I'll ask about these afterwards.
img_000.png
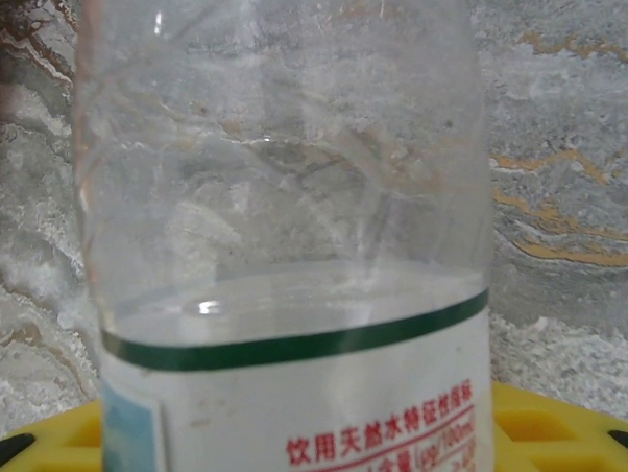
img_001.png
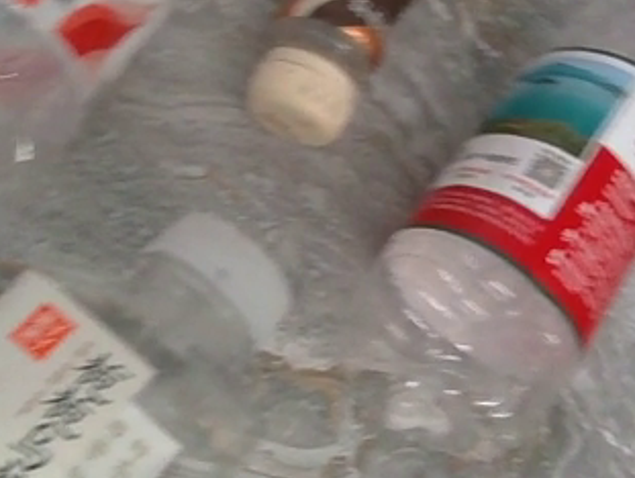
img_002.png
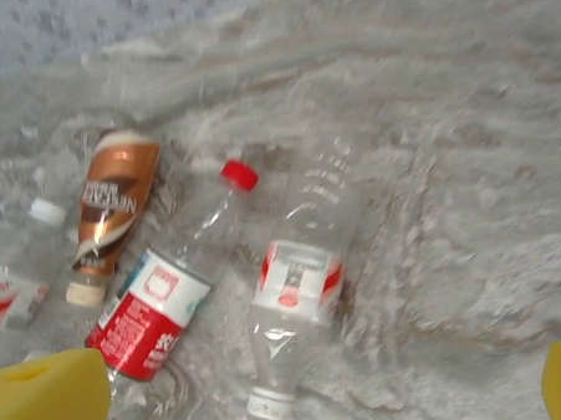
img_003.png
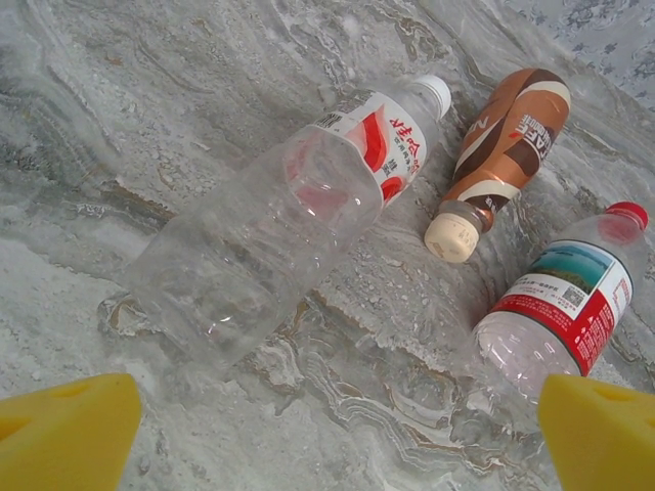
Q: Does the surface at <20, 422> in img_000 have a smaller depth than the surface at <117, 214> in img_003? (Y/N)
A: Y
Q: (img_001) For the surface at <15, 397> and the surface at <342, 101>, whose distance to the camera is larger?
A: surface at <342, 101>
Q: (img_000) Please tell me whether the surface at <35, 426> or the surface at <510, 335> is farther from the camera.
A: surface at <510, 335>
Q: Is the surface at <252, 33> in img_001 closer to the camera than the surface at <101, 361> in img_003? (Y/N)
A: N
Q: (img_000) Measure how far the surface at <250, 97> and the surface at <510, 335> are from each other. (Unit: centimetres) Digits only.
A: 9.5
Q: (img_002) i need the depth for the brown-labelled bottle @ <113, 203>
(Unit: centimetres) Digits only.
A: 45.3
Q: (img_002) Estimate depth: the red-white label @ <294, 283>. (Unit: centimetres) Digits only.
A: 34.5
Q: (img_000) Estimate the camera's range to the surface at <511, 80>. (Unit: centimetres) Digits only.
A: 10.4
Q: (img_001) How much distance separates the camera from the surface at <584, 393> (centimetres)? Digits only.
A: 28.6
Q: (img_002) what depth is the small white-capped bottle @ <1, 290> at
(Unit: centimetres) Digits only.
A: 45.5
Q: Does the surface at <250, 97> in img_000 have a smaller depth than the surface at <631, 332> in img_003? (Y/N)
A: Y
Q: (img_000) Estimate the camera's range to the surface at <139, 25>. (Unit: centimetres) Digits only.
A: 12.6
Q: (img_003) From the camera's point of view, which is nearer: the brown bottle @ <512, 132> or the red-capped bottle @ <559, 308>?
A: red-capped bottle
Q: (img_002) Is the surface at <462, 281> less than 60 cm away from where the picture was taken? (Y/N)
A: Y
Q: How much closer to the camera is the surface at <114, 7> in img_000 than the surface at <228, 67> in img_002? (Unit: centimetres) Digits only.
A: 40.2
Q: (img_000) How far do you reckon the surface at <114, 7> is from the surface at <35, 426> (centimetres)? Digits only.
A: 12.1
